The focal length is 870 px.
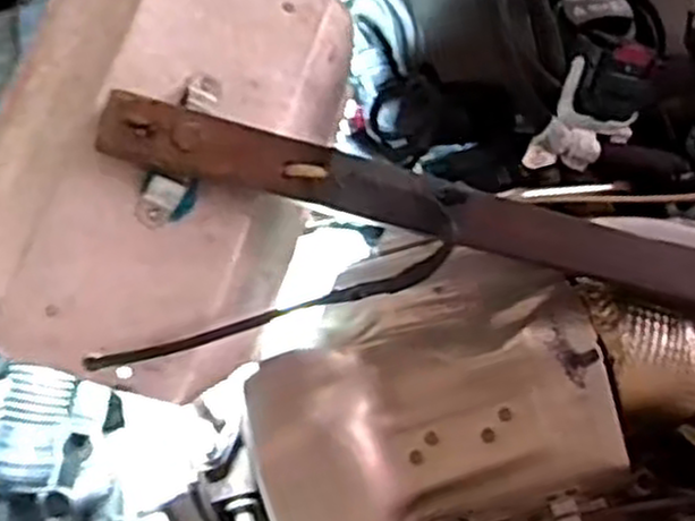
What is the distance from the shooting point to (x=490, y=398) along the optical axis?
18.61 inches

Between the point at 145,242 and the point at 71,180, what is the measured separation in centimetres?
4.5

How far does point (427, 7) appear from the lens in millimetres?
557

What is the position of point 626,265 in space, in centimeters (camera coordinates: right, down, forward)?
(15.7, 0.3, 47.4)

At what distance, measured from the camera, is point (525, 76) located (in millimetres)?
502

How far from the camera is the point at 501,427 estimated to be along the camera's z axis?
1.556 ft

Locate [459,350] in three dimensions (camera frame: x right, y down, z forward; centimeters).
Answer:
(6.3, 5.0, 48.2)

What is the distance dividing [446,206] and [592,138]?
0.415ft

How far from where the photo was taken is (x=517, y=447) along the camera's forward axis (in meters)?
0.477

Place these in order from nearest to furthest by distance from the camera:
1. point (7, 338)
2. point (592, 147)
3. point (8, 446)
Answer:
point (7, 338), point (8, 446), point (592, 147)

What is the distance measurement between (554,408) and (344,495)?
12.3 centimetres

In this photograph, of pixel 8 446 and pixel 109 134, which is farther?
pixel 8 446

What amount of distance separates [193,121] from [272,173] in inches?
1.74

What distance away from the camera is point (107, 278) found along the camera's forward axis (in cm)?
42.9

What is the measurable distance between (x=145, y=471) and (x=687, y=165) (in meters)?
0.375

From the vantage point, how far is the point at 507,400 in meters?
0.472

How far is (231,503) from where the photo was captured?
510mm

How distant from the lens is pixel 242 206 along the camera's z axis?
1.479 feet

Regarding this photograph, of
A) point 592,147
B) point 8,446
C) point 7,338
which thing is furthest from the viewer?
point 592,147

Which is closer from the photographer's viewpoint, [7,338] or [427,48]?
[7,338]

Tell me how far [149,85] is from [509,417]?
0.257 meters

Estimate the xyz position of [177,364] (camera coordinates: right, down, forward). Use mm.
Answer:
(-81, 50, 440)
